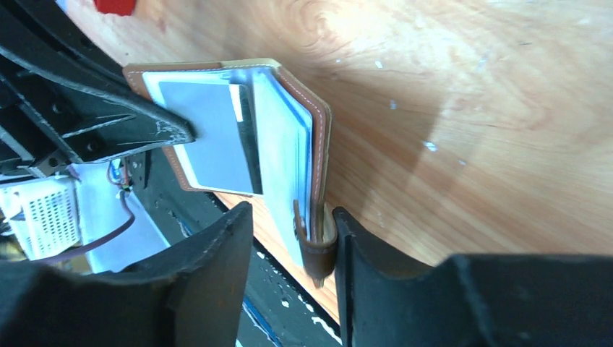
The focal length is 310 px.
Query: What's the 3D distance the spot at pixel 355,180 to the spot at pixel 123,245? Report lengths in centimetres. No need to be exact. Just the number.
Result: 52
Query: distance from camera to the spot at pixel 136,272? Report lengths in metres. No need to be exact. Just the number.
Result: 0.07
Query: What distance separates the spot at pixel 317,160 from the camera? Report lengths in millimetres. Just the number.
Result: 124
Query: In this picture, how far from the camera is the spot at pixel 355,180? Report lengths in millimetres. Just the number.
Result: 175
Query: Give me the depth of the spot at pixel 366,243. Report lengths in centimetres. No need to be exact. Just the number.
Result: 9
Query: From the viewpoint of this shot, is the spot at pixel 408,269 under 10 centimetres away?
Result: Yes.
